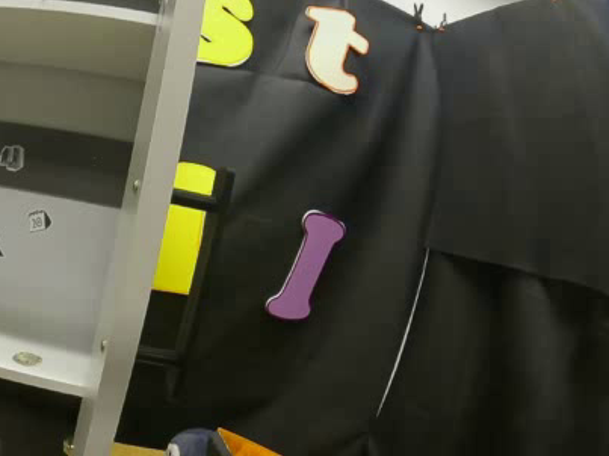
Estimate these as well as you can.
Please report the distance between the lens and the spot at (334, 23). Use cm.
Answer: I'd say 113.5cm.
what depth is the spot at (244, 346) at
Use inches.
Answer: I'd estimate 44.4in.
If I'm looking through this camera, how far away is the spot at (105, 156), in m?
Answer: About 0.716m.
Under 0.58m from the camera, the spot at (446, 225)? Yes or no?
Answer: No.
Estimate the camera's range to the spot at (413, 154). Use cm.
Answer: Its depth is about 128.7cm.
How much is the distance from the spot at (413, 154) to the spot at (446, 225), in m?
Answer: About 0.227m.
